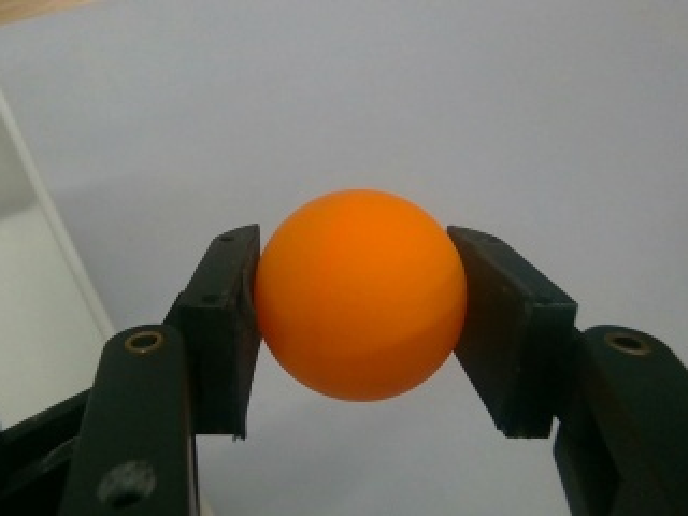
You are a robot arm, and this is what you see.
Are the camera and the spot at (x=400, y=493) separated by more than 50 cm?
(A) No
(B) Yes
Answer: A
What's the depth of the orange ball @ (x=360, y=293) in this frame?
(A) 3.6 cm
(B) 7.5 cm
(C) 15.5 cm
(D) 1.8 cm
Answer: B
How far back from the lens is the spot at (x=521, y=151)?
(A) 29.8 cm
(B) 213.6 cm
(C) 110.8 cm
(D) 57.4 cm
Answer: A
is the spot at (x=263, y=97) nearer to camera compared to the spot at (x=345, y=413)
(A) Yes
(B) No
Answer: B
